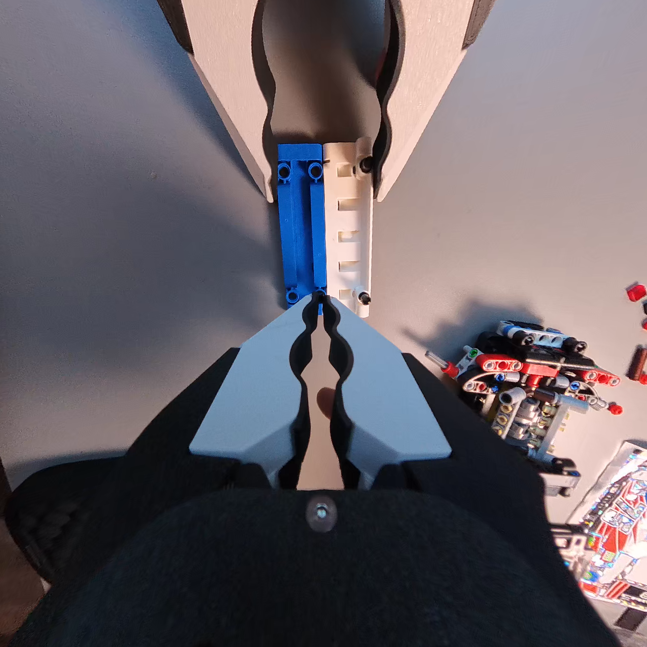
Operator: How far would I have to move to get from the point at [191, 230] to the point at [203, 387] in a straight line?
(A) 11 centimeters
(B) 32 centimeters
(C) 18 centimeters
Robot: A
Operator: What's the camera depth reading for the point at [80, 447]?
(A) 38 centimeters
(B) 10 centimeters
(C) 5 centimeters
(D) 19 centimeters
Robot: D
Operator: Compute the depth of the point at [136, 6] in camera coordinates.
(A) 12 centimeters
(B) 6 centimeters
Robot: A
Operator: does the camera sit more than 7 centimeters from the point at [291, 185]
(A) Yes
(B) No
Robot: A
